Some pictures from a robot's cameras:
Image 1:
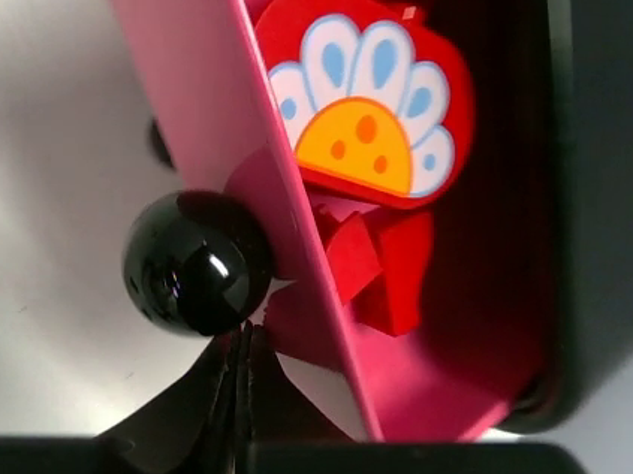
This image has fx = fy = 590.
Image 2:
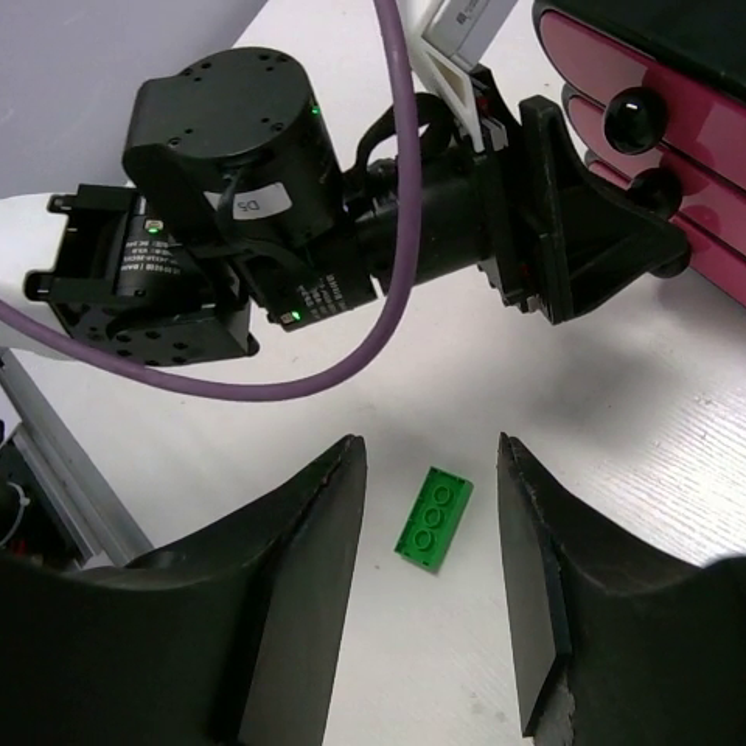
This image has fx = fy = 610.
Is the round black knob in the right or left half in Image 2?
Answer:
right
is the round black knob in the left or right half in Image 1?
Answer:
left
